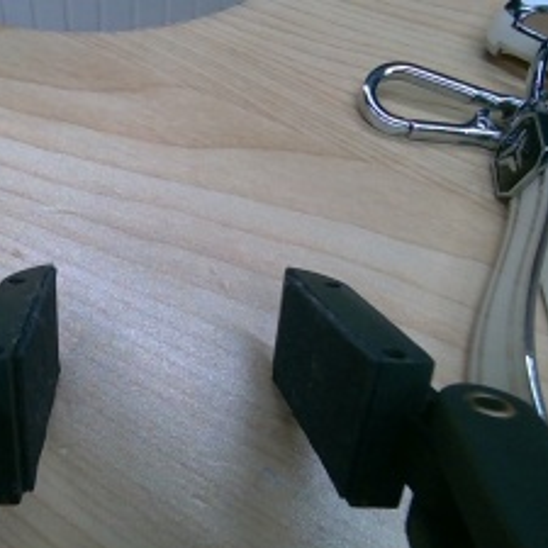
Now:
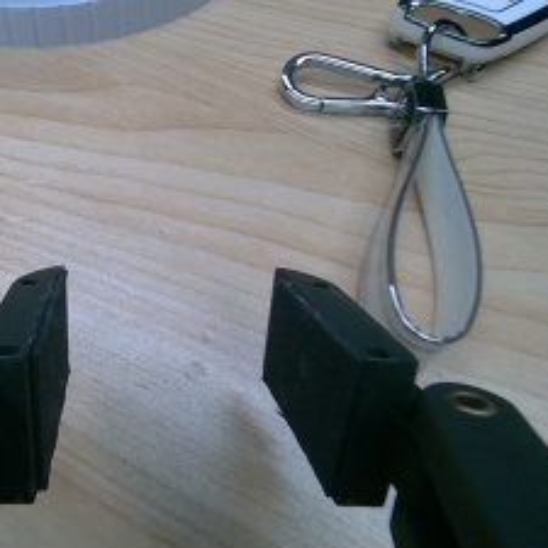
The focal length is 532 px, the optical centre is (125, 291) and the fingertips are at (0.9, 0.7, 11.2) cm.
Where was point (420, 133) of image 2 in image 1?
out of view
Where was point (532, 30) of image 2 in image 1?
out of view
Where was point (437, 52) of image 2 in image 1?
out of view
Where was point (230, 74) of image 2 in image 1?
[296, 81]
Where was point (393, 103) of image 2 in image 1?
[496, 132]
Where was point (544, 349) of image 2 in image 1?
out of view
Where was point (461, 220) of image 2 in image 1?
out of view
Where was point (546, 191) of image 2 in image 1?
out of view
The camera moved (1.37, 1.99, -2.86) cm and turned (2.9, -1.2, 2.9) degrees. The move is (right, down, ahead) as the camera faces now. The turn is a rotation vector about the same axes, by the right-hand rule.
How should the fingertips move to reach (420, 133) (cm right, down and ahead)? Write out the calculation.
Same point in image 1: out of view, so can't triangulate
Depth ≈ 14.4 cm
Right of the camera = (x - centre x) × depth / focal length = (420 - 125) × 14.4 / 532 = 8.0 cm
Down from the camera = (y - centre y) × depth / focal length = (133 - 291) × 14.4 / 532 = -4.3 cm
From the fingertips = (right, down, depth) - fingertips = (8.0, -4.3, 14.4) - (0.9, 0.7, 11.2) = (7.1, -5.0, 3.2) cm
Would the fingertips close on that exact spot? no
